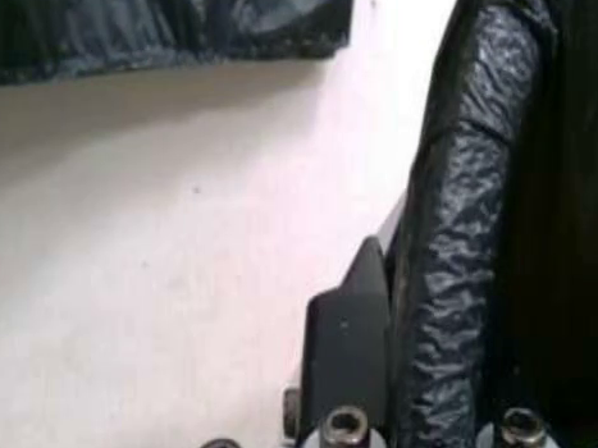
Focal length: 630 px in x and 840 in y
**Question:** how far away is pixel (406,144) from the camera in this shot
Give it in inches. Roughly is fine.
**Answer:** It's 18in away.

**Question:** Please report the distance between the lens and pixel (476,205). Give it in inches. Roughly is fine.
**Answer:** 4in or so.

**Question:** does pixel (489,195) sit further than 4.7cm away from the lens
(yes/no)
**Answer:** Yes.

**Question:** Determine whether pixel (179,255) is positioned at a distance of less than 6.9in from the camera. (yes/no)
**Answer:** No.

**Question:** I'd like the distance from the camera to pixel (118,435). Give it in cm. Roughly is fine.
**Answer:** Approximately 41cm.

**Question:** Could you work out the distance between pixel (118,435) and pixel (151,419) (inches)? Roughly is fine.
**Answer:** Just about 1in.

